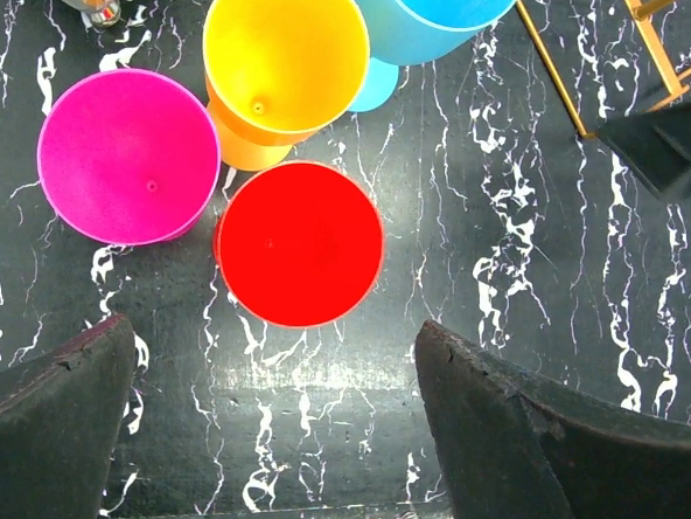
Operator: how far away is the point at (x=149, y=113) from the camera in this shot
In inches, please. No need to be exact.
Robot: 10 inches.
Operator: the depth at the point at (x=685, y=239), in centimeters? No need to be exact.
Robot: 52 centimeters.
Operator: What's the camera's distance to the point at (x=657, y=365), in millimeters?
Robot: 513 millimeters.
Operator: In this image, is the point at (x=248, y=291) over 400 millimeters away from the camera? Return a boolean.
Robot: False
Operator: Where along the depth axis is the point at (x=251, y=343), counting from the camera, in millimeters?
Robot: 406 millimeters.
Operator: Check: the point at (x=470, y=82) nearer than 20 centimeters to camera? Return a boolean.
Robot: False
